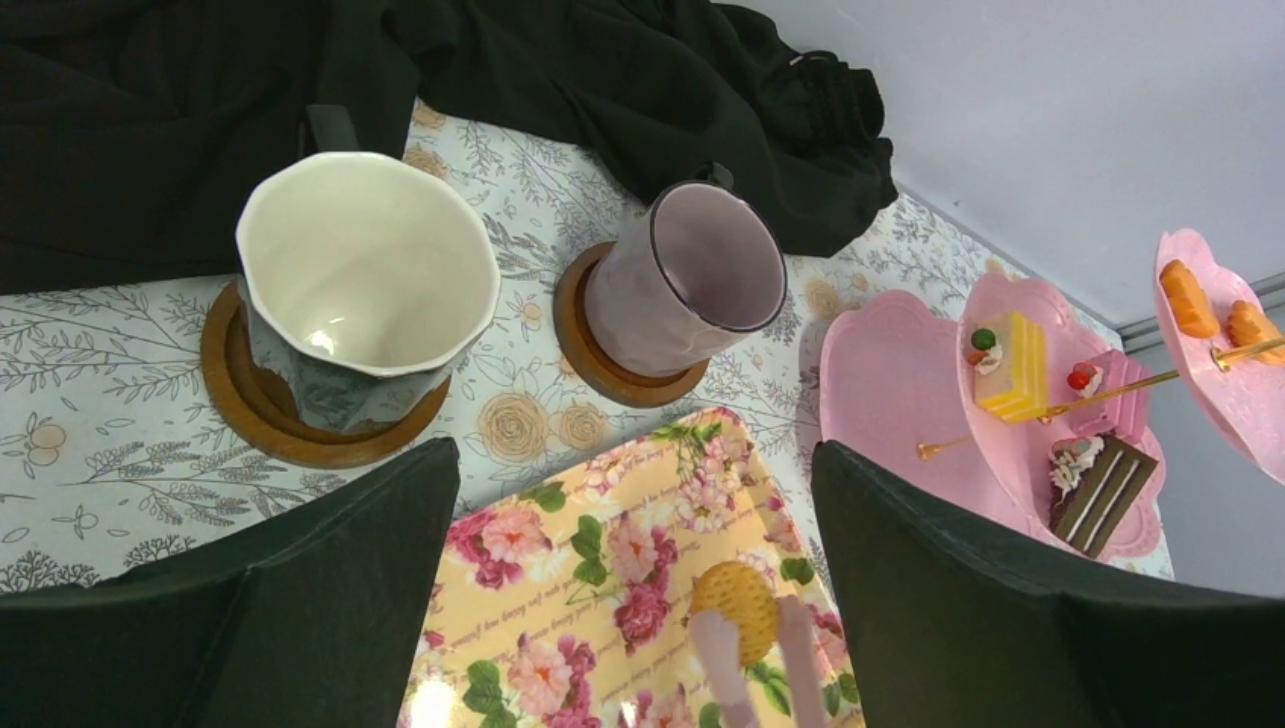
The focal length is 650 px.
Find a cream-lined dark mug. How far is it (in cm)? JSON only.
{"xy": [367, 287], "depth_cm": 29.4}
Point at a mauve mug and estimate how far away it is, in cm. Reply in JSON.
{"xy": [681, 307], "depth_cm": 31.8}
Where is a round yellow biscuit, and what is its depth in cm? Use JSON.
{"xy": [734, 590], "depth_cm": 38.5}
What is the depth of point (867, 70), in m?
0.532
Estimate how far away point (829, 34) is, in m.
0.546
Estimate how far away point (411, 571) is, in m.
0.119
